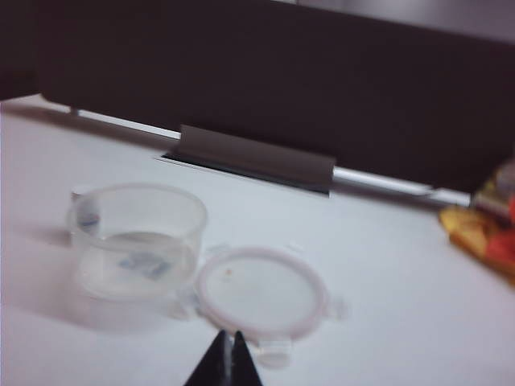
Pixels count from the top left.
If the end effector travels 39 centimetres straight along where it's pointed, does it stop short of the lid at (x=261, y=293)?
nope
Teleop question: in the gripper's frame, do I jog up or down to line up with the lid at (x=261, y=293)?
down
